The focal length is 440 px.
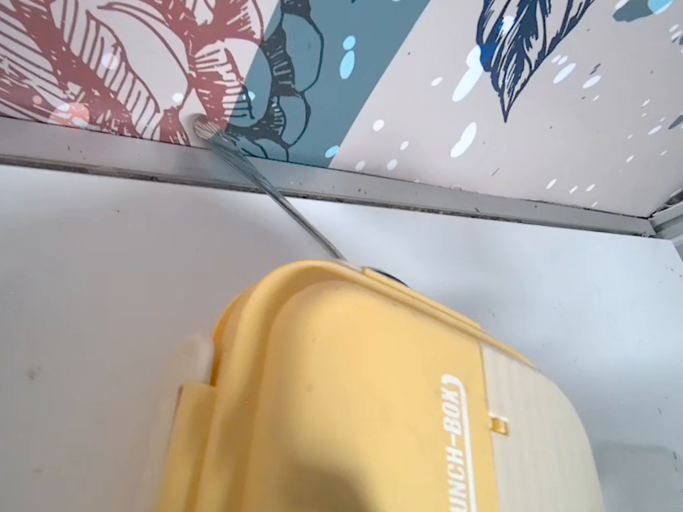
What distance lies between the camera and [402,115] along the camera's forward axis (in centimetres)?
32.9

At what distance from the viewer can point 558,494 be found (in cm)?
14.9

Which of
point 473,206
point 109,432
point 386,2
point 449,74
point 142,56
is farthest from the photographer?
point 473,206

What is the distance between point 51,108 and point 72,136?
17 mm

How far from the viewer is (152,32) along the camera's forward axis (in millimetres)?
201

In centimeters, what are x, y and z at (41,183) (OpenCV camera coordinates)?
(-12.6, -2.9, 16.7)

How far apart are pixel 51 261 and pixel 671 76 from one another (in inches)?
19.24

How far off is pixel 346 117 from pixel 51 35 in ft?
0.583

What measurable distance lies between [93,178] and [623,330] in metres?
0.458

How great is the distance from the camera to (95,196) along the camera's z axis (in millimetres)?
180

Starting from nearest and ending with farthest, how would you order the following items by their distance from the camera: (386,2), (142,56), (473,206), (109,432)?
(109,432), (142,56), (386,2), (473,206)

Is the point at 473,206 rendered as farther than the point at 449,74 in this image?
Yes

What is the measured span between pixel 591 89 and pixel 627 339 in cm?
20.6

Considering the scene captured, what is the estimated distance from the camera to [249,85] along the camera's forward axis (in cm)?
24.8

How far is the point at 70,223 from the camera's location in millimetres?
168

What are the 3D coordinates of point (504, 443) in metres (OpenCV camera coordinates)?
(0.047, 0.054, 0.141)

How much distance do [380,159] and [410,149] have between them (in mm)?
26

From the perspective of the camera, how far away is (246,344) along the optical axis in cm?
10.1

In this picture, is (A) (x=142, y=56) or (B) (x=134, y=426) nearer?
(B) (x=134, y=426)

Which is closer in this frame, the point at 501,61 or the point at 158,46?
the point at 158,46

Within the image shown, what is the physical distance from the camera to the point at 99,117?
217 mm

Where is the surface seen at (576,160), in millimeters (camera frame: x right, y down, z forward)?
(219, -83, 495)

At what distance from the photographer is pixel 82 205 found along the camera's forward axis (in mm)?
174
